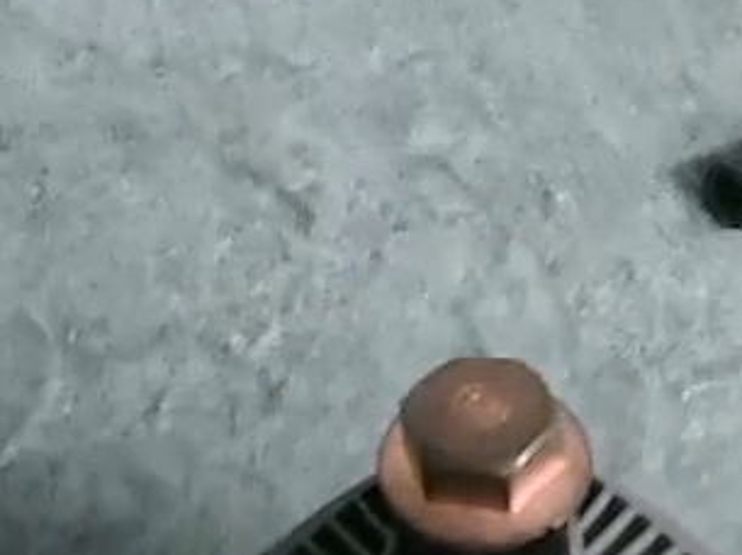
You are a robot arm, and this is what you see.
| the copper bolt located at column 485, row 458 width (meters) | 0.020 |
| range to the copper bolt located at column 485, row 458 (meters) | 0.110 |
